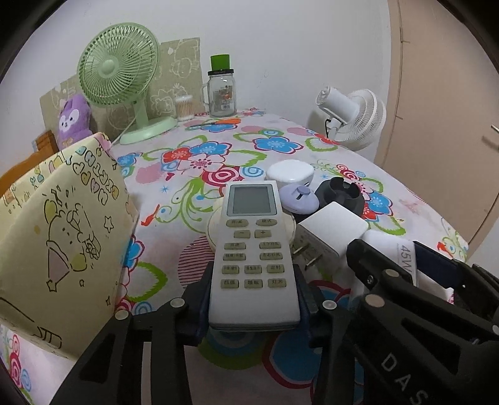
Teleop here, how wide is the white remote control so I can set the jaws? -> ~0.043 metres.
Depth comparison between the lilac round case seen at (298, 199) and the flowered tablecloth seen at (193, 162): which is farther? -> The flowered tablecloth.
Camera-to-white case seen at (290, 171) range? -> ~0.199 metres.
